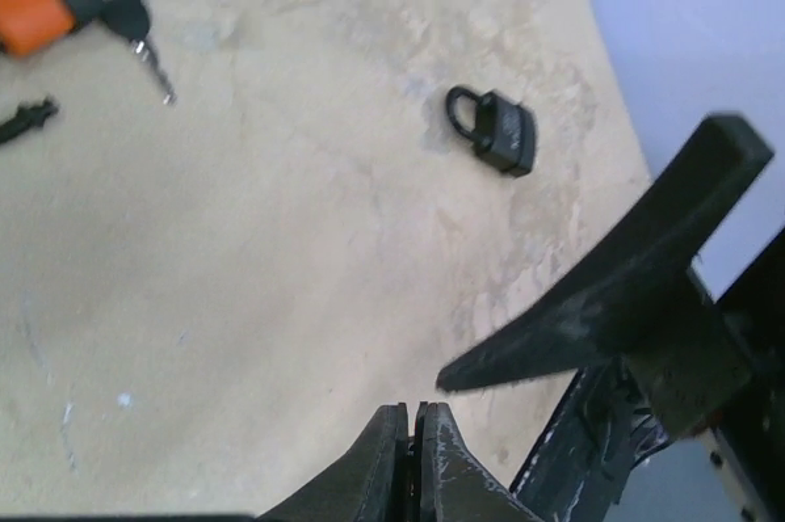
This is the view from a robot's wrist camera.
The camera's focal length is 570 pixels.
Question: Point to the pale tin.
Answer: There isn't a pale tin in this view.

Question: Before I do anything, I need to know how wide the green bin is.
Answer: There isn't a green bin in this view.

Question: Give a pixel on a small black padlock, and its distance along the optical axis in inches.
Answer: [495, 129], 16.9 inches

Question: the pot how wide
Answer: This image doesn't seem to have a pot in it.

